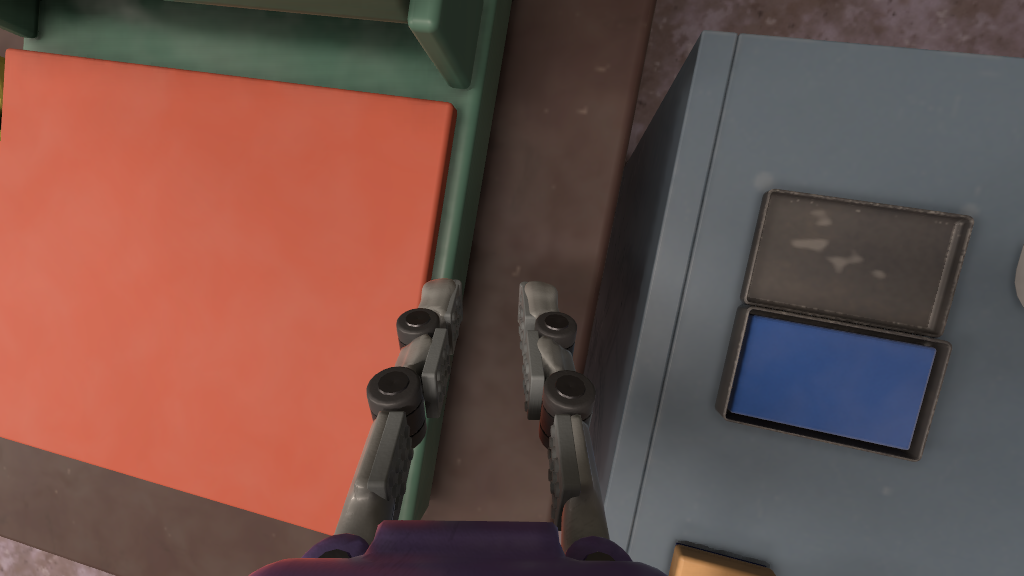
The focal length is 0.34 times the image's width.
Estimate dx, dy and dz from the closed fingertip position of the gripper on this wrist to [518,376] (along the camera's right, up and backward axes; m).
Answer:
(0.012, -0.051, -0.139)

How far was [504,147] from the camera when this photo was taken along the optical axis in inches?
10.24

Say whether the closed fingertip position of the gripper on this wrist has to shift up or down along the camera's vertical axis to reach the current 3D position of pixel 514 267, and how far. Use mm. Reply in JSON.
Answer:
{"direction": "up", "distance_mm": 26}

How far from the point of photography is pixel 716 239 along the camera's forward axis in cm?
24.4

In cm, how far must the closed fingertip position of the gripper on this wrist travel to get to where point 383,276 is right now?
10.6

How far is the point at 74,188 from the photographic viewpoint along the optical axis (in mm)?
240

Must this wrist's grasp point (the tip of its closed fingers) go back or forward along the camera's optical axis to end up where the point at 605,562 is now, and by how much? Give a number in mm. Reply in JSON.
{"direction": "back", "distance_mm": 76}

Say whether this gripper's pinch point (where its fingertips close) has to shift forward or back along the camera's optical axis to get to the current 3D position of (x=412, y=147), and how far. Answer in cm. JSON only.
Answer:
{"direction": "forward", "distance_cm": 7.6}

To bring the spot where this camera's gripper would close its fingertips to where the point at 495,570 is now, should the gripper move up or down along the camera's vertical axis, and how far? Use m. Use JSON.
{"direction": "down", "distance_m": 0.026}

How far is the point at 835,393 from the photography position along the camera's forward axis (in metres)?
0.23

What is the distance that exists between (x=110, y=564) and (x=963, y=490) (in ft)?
2.12

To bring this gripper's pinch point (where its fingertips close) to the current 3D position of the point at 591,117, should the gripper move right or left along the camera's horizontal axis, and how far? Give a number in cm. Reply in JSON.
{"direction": "right", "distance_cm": 6.0}

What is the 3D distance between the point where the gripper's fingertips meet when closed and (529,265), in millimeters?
137

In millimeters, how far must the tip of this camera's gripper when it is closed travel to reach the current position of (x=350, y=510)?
69

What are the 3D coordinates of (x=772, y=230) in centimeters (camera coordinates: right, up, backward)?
(16.2, 3.6, -23.6)

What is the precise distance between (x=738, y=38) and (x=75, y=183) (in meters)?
0.42

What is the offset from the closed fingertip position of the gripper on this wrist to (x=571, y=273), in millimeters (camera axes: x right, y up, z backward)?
(48, 22, -129)

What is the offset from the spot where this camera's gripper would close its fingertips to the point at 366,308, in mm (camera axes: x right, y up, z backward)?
(-75, 0, -86)

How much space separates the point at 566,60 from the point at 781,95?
0.14 metres

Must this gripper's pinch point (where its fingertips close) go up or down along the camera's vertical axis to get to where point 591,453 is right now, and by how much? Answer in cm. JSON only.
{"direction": "down", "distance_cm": 2.5}
